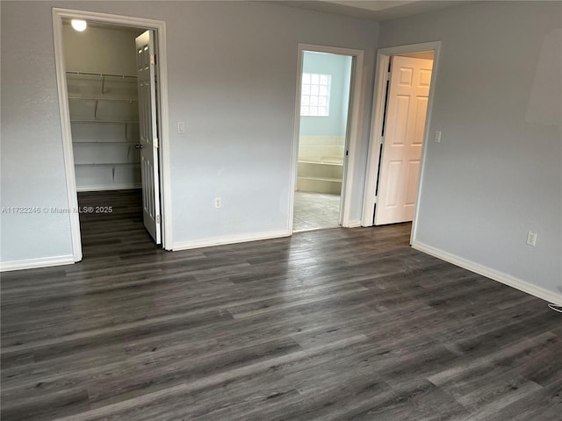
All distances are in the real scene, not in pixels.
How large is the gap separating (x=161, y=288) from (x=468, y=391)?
228 cm

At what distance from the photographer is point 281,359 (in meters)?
2.41

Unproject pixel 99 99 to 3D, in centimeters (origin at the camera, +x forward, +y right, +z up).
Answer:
(656, -293, 180)

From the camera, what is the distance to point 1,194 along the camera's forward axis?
10.8 feet

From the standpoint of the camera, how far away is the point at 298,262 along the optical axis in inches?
156

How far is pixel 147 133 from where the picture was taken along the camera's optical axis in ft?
13.6

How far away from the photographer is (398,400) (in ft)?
6.92

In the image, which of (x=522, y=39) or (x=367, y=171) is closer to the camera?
(x=522, y=39)

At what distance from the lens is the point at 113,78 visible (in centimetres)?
659

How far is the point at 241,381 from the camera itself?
2199mm

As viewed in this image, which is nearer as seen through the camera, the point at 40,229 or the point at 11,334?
the point at 11,334

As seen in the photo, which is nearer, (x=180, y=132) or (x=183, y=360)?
(x=183, y=360)

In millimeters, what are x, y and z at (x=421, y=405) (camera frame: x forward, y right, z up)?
(2076, 721, -999)

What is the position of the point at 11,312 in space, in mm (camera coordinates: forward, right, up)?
(2826, -1874, -712)

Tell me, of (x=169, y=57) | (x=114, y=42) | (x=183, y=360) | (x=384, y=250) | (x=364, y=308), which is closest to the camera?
(x=183, y=360)

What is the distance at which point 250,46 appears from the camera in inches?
157

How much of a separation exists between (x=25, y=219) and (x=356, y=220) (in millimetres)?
3625

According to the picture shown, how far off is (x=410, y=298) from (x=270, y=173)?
199 centimetres

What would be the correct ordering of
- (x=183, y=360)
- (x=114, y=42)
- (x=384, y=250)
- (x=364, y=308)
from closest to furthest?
(x=183, y=360), (x=364, y=308), (x=384, y=250), (x=114, y=42)

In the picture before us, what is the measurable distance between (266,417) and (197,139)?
8.93 feet

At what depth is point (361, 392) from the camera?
2160 millimetres

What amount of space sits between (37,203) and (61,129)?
0.66 meters

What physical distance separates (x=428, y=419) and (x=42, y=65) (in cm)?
360
